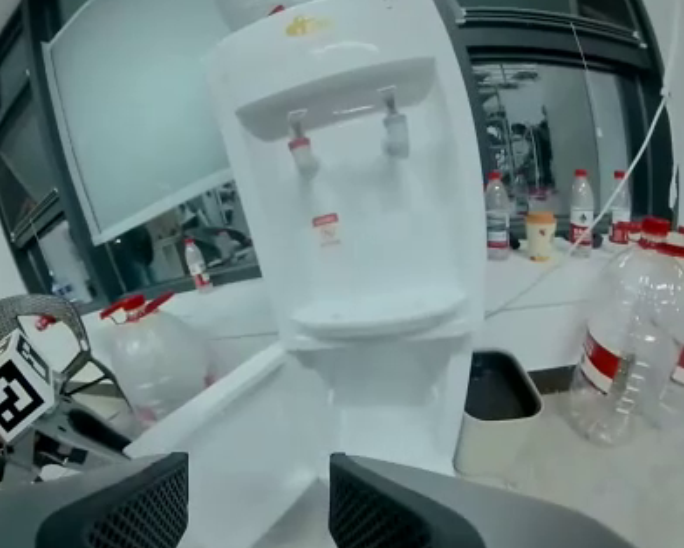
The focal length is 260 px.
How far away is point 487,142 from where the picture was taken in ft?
2.486

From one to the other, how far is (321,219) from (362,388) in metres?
0.348

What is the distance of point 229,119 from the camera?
298 mm

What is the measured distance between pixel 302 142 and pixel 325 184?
0.068 m

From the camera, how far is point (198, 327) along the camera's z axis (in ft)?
2.248

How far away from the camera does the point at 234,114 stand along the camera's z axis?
0.295 metres

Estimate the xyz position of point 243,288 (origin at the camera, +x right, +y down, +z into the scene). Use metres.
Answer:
(-0.354, 0.048, 0.912)

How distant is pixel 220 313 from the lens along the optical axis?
754 mm

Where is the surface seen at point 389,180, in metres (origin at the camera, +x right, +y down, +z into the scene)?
(0.063, -0.118, 0.344)

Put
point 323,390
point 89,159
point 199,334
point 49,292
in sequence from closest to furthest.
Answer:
point 323,390 < point 199,334 < point 89,159 < point 49,292

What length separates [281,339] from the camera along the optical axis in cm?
38.5

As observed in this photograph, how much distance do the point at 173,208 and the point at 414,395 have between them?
3.896 ft

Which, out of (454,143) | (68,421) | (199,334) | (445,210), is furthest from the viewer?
(199,334)

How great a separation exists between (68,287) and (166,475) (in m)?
2.051

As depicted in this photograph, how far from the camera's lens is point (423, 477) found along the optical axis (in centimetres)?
6.7

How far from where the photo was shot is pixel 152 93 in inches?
31.80

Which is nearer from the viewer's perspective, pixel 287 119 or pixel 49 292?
pixel 287 119

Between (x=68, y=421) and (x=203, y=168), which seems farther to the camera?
(x=203, y=168)

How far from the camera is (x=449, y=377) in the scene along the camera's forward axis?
43.2 cm

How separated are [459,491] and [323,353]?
42.3 centimetres

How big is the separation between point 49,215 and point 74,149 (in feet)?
1.453

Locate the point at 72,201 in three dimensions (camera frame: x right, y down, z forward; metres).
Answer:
(-1.282, -0.442, 0.881)

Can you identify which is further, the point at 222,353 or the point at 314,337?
the point at 222,353
